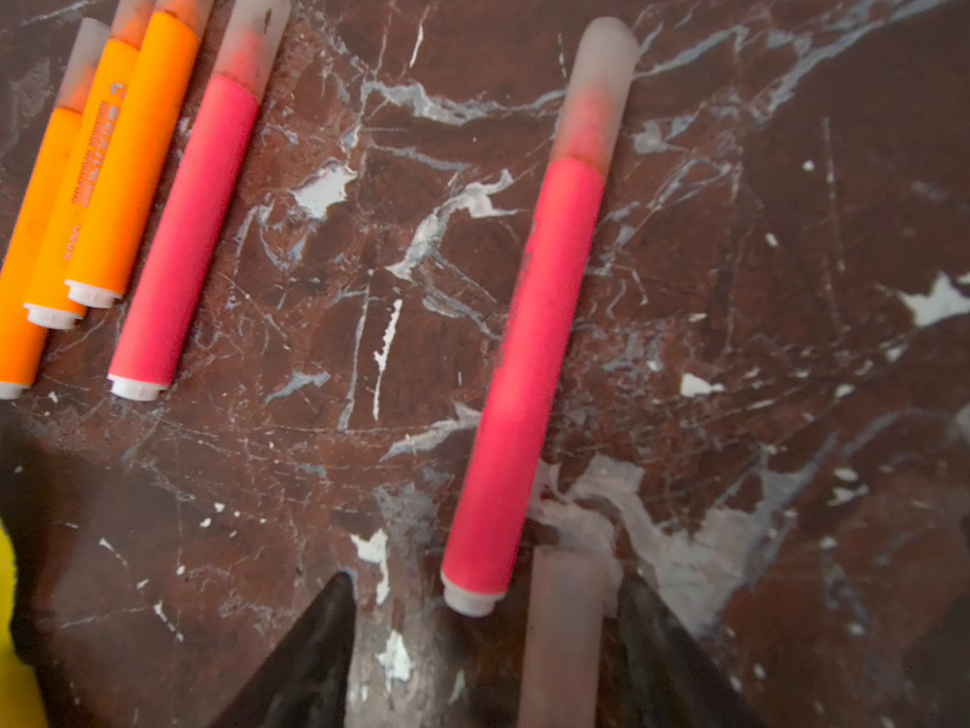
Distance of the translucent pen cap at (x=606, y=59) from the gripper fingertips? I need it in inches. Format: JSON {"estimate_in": 4.6}
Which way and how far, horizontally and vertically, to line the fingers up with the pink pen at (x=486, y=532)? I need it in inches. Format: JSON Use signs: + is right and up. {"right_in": 0.1, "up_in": 0.3}
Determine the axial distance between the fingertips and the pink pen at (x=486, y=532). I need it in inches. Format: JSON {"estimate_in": 0.4}
